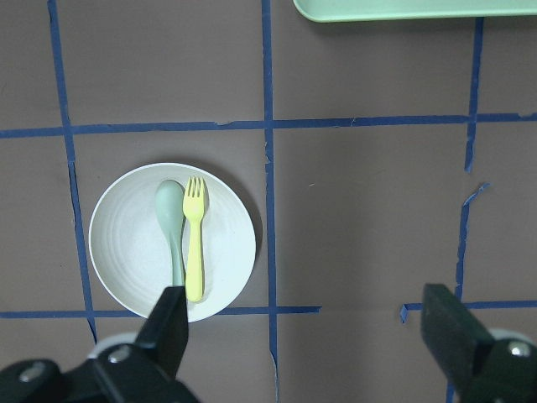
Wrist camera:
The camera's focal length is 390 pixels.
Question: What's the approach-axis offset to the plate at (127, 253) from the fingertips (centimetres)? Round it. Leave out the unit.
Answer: 31

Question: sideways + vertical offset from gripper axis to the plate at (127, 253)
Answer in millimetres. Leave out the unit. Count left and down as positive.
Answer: (204, 95)

